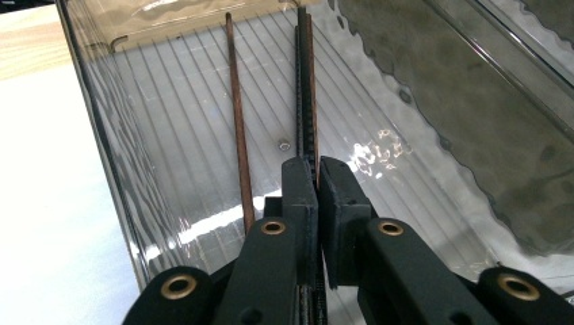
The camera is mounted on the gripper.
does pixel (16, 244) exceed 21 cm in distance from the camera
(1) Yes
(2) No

2

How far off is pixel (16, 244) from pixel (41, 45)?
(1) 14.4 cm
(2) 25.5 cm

1

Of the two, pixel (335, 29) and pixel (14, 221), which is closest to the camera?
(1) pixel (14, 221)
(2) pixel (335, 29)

1

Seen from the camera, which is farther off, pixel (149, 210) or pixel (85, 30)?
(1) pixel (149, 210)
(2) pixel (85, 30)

2

